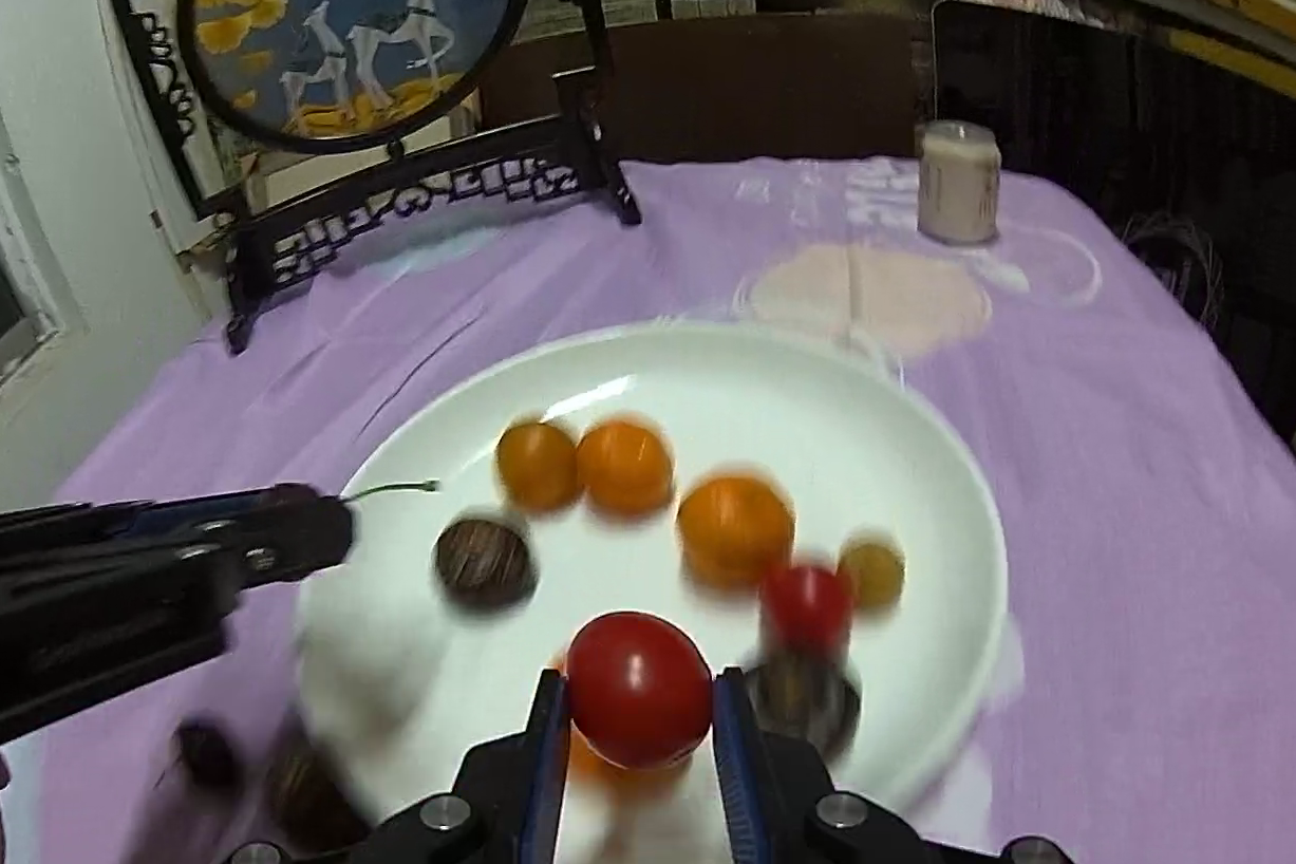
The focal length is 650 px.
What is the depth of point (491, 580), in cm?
22.9
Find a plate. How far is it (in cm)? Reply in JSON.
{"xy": [405, 681], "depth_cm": 21.9}
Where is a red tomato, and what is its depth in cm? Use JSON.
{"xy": [640, 681], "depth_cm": 11.8}
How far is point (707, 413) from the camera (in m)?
0.296
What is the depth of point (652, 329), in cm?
31.0
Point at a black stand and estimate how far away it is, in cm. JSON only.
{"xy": [551, 156], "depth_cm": 52.8}
